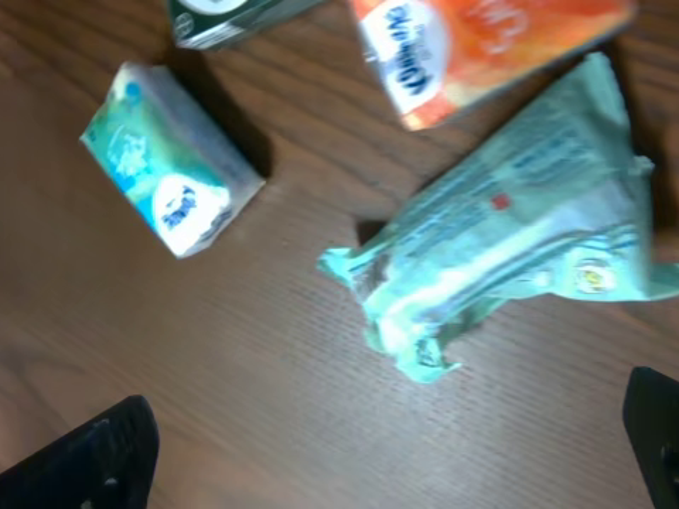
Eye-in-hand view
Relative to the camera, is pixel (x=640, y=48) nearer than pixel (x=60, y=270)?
yes
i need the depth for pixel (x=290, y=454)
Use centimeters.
26.4cm
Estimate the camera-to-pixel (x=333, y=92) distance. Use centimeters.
19.1cm
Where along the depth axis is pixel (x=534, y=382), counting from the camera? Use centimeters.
18.8cm
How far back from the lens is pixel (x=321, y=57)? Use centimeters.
18.9cm
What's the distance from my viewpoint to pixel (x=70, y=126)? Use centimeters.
26.6cm
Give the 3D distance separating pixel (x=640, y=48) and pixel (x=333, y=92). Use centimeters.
11.2cm
